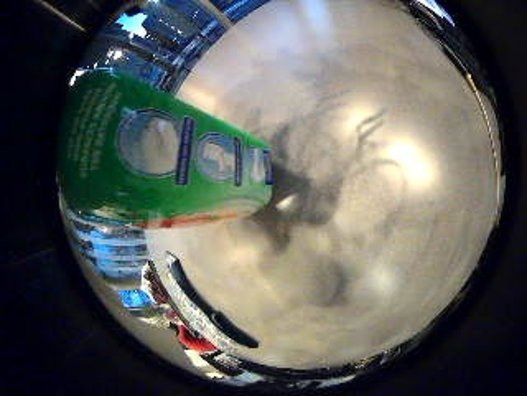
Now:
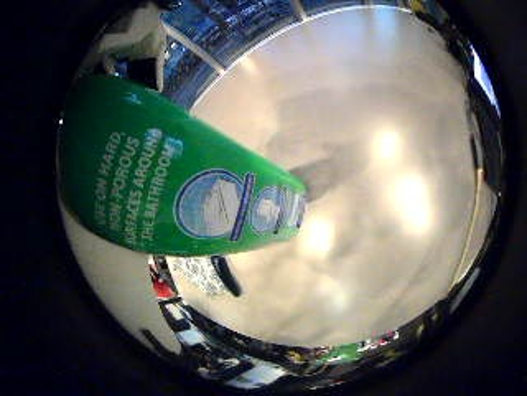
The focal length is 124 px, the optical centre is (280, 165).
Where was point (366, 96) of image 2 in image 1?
[302, 52]
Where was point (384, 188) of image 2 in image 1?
[388, 151]
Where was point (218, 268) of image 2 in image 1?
[218, 325]
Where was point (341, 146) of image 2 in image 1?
[291, 119]
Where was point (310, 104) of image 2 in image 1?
[239, 94]
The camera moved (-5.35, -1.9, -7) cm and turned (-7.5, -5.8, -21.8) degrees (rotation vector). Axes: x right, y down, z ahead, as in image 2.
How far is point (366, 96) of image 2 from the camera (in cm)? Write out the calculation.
Same point in image 1: (302, 52)
Lens distortion: too large to triangulate
Depth ≈ 16.9 cm
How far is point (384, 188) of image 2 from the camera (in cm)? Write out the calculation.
Same point in image 1: (388, 151)
Lens distortion: too large to triangulate
Depth ≈ 13.6 cm
